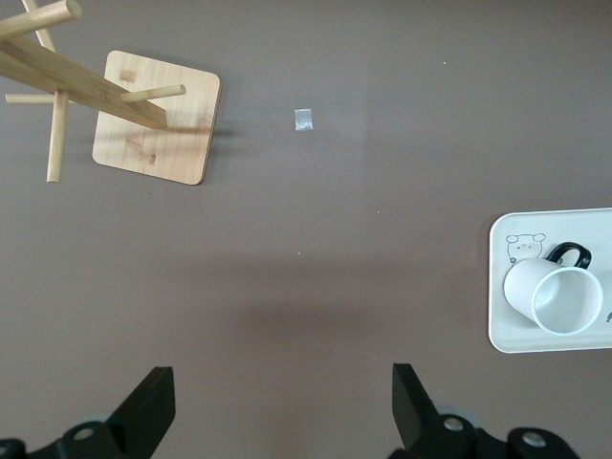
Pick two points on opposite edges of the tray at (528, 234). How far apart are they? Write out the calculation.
True size: about 21.7 cm
Edge pixels: (550, 211), (550, 350)
Apparent size = 350 - 211 = 139 px
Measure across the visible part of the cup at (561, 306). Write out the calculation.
True size: about 10.8 cm
Edge pixels: (541, 258), (573, 335)
Apparent size = sqrt((573 - 541)^2 + (335 - 258)^2) = 83 px
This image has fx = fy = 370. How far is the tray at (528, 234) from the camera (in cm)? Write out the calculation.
Depth = focal length * true size / apparent size = 370 * 21.7 / 139 = 57.8 cm
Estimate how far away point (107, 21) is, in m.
0.514
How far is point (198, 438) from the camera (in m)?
0.595
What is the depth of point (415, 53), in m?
0.522
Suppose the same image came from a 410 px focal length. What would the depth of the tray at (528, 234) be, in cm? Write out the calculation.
Depth = focal length * true size / apparent size = 410 * 21.7 / 139 = 64.0 cm
